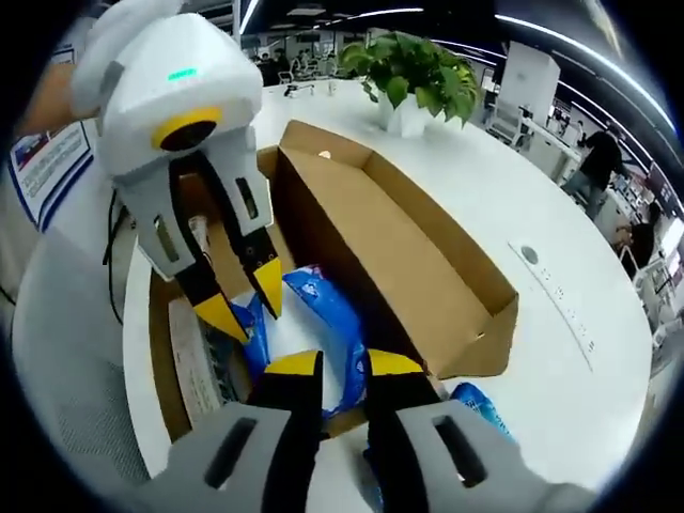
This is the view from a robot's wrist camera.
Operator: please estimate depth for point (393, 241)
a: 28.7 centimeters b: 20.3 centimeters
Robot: b
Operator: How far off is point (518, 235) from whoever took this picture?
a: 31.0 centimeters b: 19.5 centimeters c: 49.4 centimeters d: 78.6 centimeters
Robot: a
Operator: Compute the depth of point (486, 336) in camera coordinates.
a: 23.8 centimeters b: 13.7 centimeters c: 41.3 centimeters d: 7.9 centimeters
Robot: b
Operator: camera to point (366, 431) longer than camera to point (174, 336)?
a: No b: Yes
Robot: b
